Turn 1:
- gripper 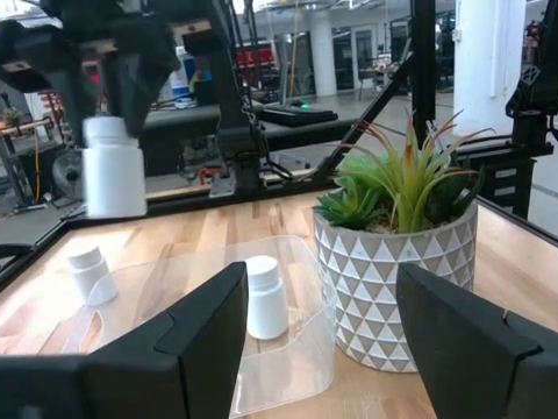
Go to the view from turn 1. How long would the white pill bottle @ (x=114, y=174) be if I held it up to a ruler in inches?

2.8

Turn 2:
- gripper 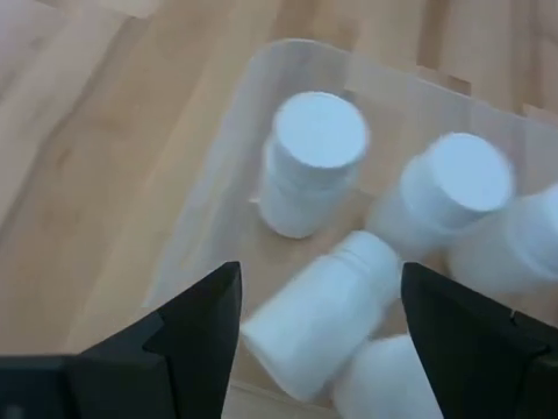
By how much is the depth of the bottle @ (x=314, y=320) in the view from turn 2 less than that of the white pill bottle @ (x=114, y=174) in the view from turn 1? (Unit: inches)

4.7

